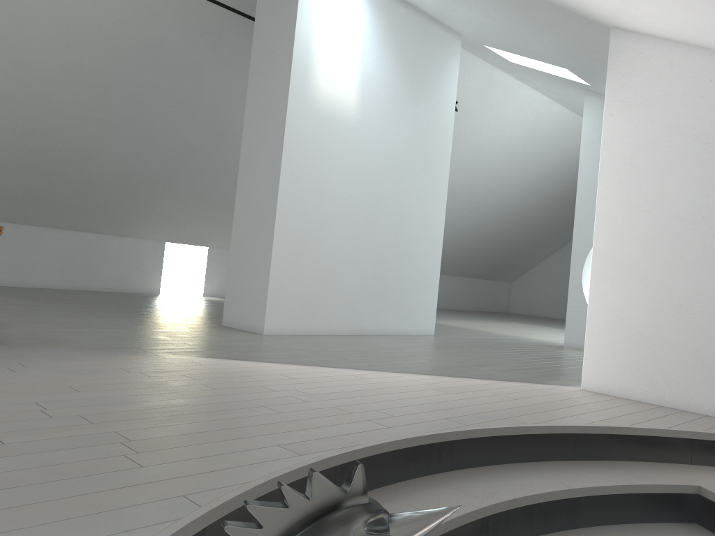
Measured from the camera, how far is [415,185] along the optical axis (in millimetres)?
7369

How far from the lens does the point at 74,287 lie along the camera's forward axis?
957cm

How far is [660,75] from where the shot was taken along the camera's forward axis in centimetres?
419

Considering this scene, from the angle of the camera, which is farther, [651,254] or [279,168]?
[279,168]

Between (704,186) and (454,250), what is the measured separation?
11.3m

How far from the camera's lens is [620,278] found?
4.24m

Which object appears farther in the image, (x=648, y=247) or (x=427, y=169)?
(x=427, y=169)

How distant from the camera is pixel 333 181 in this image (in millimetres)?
6413

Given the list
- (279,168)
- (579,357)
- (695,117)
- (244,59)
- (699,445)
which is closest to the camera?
(699,445)

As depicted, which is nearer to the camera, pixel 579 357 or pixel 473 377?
pixel 473 377

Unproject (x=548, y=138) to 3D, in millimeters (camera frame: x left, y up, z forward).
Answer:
(-3778, 2195, 12244)

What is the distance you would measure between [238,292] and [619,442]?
3.99 metres

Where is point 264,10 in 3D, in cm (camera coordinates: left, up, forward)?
(96, 247, 638)

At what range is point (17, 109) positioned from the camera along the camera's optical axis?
730cm

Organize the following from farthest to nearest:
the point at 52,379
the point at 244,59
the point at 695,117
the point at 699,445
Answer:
the point at 244,59, the point at 695,117, the point at 699,445, the point at 52,379

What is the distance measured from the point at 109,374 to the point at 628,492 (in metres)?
2.58

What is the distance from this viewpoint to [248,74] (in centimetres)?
810

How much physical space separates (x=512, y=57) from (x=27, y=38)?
234 inches

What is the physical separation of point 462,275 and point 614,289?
12632 millimetres

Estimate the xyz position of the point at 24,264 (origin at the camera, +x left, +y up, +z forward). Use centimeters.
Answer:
(486, -23, 905)

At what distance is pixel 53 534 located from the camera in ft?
4.48

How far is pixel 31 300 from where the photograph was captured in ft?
23.1

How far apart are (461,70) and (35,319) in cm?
696
